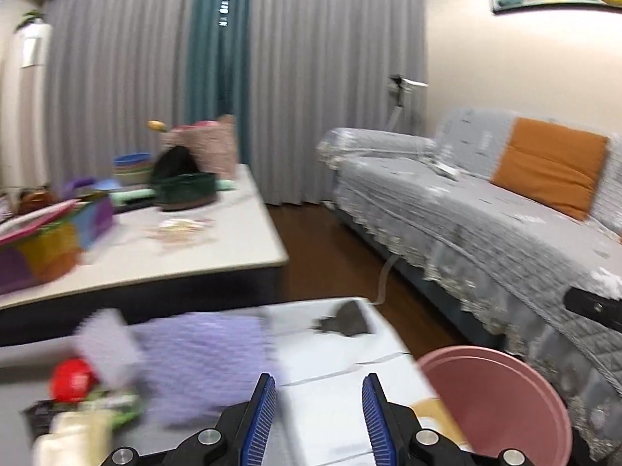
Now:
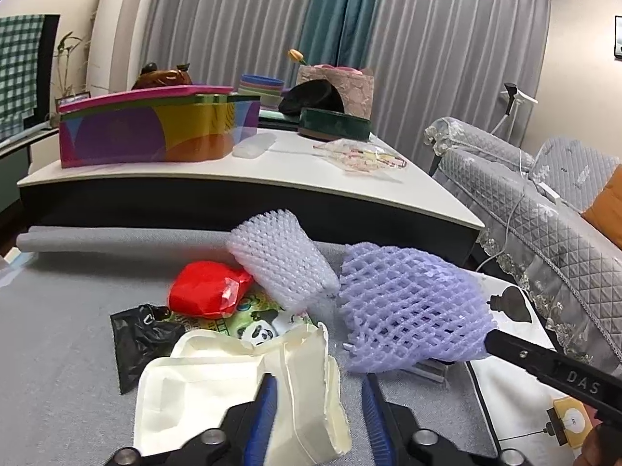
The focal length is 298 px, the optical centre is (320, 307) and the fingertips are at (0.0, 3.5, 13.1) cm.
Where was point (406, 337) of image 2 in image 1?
[193, 392]
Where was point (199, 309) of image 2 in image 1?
[64, 398]
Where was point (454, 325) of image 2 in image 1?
[229, 374]
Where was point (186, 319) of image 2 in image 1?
[64, 405]
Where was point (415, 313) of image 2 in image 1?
[198, 370]
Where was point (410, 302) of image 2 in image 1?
[193, 362]
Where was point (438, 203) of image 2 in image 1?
[244, 253]
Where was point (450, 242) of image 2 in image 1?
[266, 282]
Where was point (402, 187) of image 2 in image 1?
[213, 247]
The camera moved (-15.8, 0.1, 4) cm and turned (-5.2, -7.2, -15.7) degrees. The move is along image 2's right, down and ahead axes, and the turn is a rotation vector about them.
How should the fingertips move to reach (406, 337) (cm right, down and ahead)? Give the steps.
Match in image 1: (193, 392)
Lens distortion: too large to triangulate
Depth by eye ≈ 21.3 cm
Right of the camera ≈ 6.3 cm
Down from the camera ≈ 2.2 cm
From the fingertips = (right, down, depth) − fingertips = (6.3, 2.2, 21.3) − (0.0, 3.5, 13.1) = (6.3, -1.3, 8.2) cm
Between the fingers? no
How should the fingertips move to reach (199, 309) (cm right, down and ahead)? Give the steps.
Match in image 1: (64, 398)
Lens distortion: too large to triangulate
Depth by eye ≈ 20.7 cm
Right of the camera ≈ -8.9 cm
Down from the camera ≈ 0.2 cm
From the fingertips = (right, down, depth) − fingertips = (-8.9, 0.2, 20.7) − (0.0, 3.5, 13.1) = (-8.9, -3.3, 7.6) cm
Between the fingers? no
